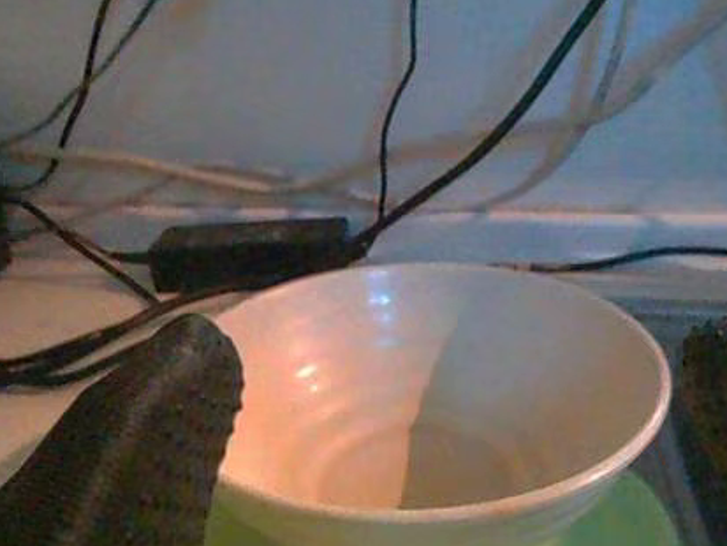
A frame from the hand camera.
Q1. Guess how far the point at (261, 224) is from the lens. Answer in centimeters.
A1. About 50.0 cm

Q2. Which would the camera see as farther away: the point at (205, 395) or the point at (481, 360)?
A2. The point at (481, 360)

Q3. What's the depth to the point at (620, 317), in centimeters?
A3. About 24.7 cm

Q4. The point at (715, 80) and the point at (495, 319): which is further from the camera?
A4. The point at (715, 80)

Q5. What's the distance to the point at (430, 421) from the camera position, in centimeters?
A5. About 29.2 cm

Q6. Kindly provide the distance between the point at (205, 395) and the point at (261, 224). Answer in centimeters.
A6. About 41.7 cm

